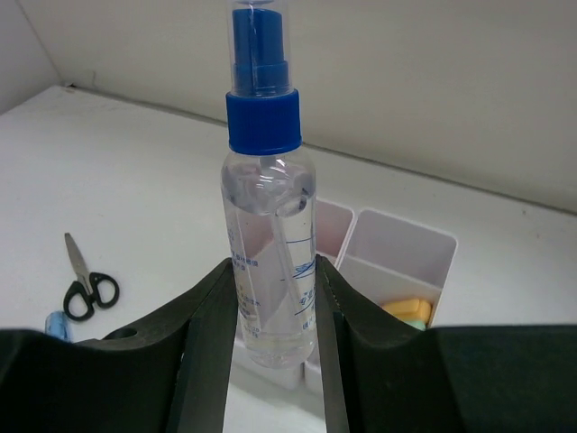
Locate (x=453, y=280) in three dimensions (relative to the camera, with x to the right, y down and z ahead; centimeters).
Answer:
(20.7, 7.9, 44.9)

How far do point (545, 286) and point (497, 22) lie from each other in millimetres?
325

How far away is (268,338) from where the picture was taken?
13.0cm

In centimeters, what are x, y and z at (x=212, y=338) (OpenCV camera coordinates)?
(-2.1, 3.2, 9.4)

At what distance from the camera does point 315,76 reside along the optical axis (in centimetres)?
55.9

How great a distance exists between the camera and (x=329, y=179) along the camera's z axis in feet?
1.90

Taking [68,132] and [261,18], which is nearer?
[261,18]

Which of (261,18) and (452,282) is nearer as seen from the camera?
(261,18)

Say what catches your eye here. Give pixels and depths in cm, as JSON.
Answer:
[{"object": "bottle", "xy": [269, 212], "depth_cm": 10.6}, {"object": "organiser", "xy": [401, 242], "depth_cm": 35.2}]

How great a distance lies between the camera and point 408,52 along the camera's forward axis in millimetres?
475

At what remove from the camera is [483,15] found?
16.17 inches

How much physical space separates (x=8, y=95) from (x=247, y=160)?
927 millimetres

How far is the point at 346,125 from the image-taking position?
60.1 cm

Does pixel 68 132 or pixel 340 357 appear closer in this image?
pixel 340 357

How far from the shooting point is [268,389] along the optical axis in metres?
0.37

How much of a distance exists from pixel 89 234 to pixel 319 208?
35.1cm

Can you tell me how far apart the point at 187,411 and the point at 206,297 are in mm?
32

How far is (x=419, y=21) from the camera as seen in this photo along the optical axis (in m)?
0.44
